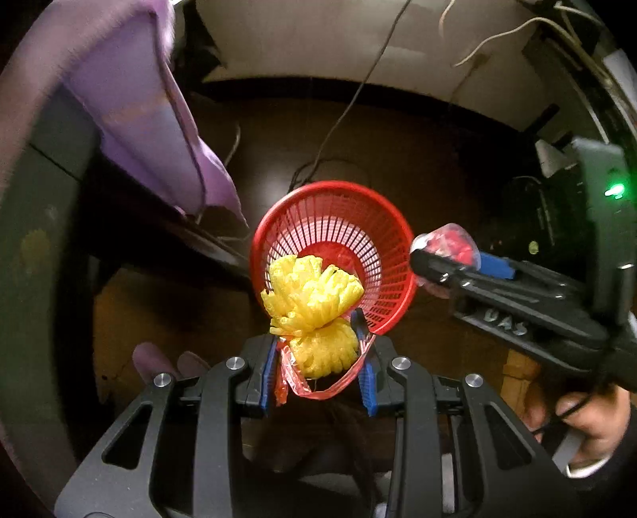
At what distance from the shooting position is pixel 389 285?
0.35 metres

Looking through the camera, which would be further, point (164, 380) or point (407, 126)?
point (407, 126)

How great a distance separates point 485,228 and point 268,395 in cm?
92.6

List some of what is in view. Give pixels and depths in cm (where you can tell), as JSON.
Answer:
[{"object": "red mesh wastebasket", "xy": [339, 222]}, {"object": "purple cloth", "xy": [159, 119], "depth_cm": 9.0}]

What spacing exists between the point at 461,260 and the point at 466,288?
0.08m

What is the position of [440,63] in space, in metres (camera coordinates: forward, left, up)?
(0.567, -0.409, 0.653)

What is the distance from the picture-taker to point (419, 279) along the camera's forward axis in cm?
15.9

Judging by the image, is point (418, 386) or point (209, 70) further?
point (209, 70)

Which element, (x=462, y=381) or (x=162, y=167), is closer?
(x=462, y=381)

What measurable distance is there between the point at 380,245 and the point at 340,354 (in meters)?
0.31

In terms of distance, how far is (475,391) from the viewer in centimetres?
5.6

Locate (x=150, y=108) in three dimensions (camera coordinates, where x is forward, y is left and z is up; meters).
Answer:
(0.081, 0.081, 0.071)

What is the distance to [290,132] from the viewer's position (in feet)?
2.66

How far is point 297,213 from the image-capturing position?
340 mm

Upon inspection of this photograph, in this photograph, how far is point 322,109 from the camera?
0.84 metres

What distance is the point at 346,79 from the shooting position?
73.6 centimetres

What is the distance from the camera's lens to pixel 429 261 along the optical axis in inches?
5.69

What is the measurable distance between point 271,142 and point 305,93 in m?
0.27
